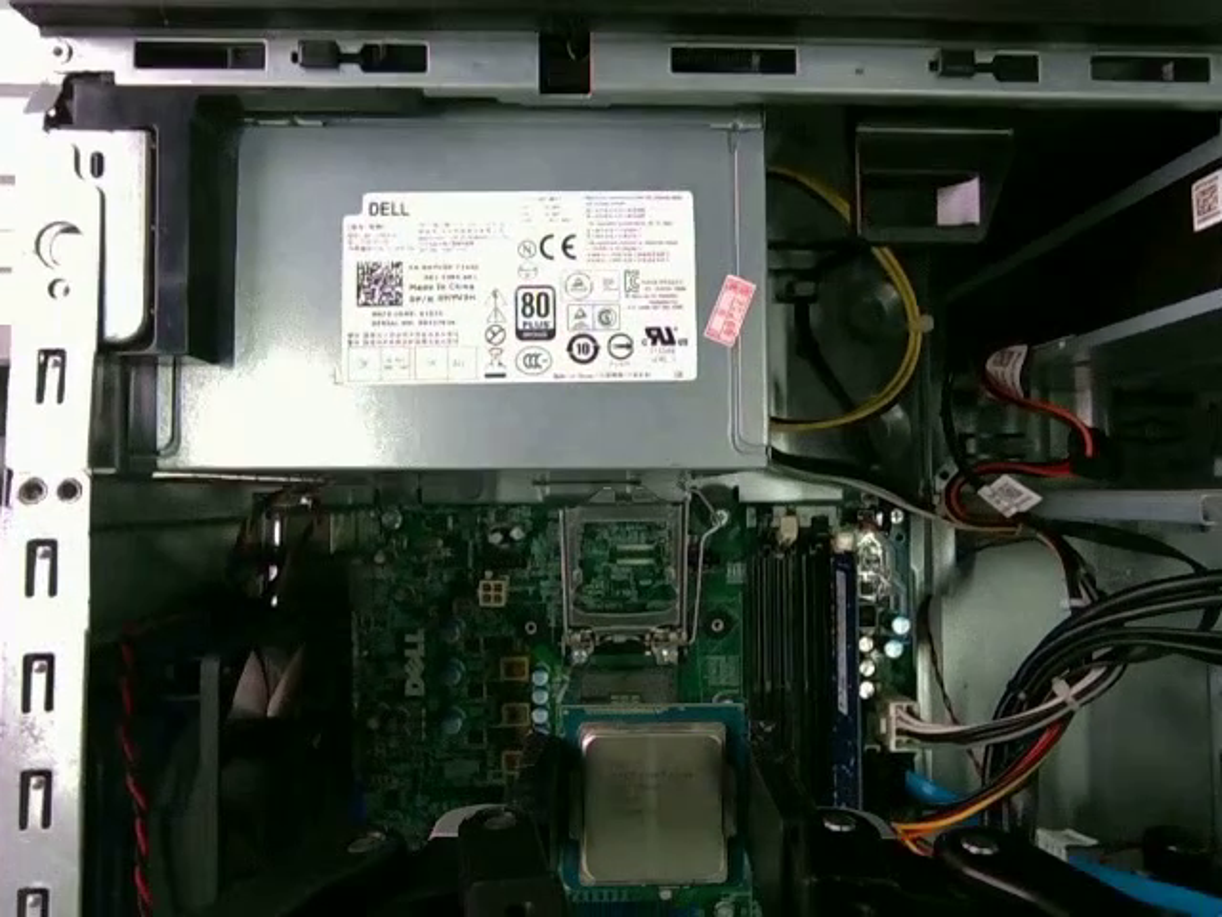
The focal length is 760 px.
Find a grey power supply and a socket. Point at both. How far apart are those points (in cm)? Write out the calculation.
Grey power supply: pixel (459, 287), depth ≈ 16.6 cm
Socket: pixel (627, 564), depth ≈ 30.6 cm
Difference in the image plane ≈ 8.8 cm
Depth difference = 30.6 − 16.6 = 14.0 cm
Total distance = √(difference in the image plane² + depth difference²) = √(8.8² + 14.0²) = 16.5 cm
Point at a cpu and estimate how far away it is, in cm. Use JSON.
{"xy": [655, 803], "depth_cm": 14.9}
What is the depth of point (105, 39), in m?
0.16
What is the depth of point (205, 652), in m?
0.16
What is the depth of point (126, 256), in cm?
15.1
